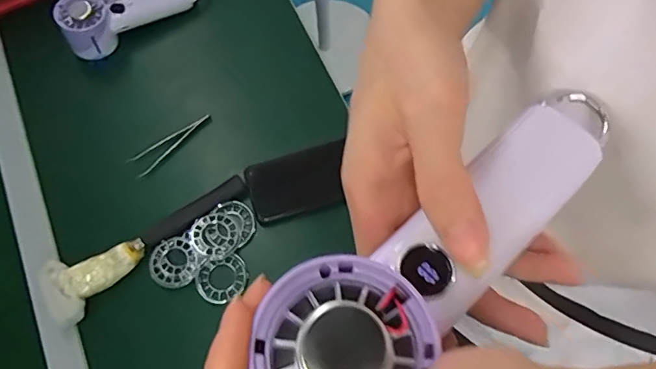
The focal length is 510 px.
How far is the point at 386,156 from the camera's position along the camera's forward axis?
21.2 centimetres

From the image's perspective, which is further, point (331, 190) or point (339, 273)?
point (331, 190)

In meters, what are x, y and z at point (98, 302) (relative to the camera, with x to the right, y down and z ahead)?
(-0.260, 0.133, 0.579)

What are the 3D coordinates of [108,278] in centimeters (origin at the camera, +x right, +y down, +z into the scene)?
(-24.7, 10.6, 57.7)

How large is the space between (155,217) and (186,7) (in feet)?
1.073

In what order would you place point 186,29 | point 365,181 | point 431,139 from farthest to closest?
point 186,29
point 365,181
point 431,139

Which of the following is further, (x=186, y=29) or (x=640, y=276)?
(x=186, y=29)

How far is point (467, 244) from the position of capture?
186mm

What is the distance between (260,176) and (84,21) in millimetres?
315

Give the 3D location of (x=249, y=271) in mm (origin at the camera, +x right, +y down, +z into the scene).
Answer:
(-90, 101, 591)

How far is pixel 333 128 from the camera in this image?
64.9 cm

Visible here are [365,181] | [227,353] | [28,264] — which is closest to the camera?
[227,353]

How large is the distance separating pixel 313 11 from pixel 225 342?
1.577m

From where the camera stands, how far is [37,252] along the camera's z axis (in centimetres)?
57.7

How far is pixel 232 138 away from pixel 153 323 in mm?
252

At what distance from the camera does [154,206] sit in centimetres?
61.5

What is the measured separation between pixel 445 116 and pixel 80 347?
0.557m

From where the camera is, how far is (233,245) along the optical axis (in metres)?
0.601

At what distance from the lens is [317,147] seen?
64.1 centimetres

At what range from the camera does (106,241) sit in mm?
589

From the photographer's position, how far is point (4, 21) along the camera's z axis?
0.715m

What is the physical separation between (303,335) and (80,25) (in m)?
0.646

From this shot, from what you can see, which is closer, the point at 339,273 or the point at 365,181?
the point at 339,273
